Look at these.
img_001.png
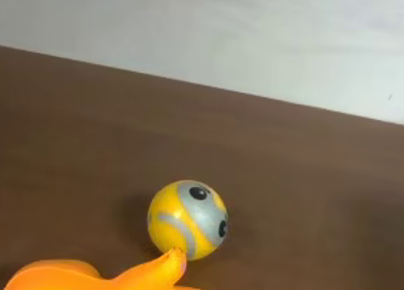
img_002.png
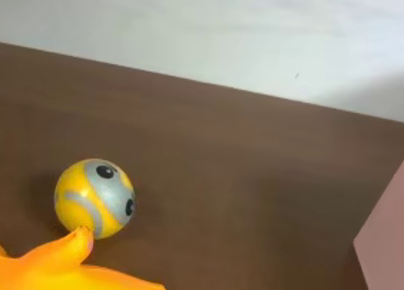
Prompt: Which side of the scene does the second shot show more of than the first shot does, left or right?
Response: right

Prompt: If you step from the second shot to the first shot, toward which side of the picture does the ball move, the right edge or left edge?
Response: right edge

